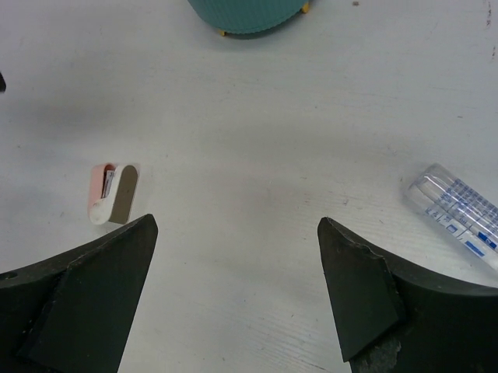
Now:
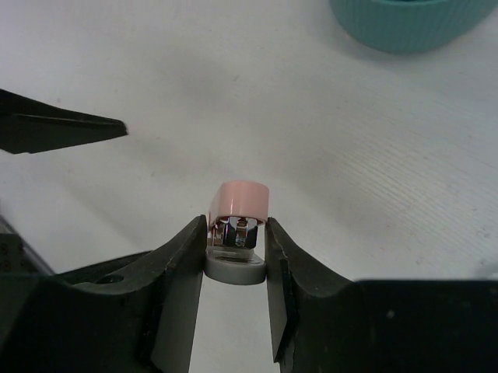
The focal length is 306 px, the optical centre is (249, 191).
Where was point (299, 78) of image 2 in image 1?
[189, 80]
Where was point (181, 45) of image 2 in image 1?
[79, 88]
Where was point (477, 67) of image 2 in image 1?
[329, 27]
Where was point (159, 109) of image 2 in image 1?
[63, 149]
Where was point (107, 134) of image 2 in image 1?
moved
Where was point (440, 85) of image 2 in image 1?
[307, 48]
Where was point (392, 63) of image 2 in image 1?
[263, 45]
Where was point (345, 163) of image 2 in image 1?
[248, 135]
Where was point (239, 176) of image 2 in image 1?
[150, 183]
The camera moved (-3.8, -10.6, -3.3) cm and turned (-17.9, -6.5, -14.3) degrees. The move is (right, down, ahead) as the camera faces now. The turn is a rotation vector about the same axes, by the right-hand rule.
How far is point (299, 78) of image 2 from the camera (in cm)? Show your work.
Match in image 1: (189, 80)
Lens distortion: small
Corrected for the turn = (189, 80) rotated by (17.9, 6.5, 14.3) degrees = (264, -53)
Disparity in y = -53 - 78 = -131 px
Pixels from centre = -53 - 191 = -244 px
Depth = (focal length * move down - pixels from centre * move ahead) / disparity = (306 * (-10.6) - (-244) * (-3.3)) / (-131) = (-3243.6 - 805.2) / (-131) = -4048.8 / (-131) = 30.9 cm
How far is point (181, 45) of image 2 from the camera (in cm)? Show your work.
Match in image 1: (79, 88)
Lens distortion: small
Corrected for the turn = (79, 88) rotated by (17.9, 6.5, 14.3) degrees = (141, -68)
Disparity in y = -68 - 45 = -113 px
Pixels from centre = -68 - 191 = -259 px
Depth = (focal length * move down - pixels from centre * move ahead) / disparity = (306 * (-10.6) - (-259) * (-3.3)) / (-113) = (-3243.6 - 854.7) / (-113) = -4098.3 / (-113) = 36.3 cm
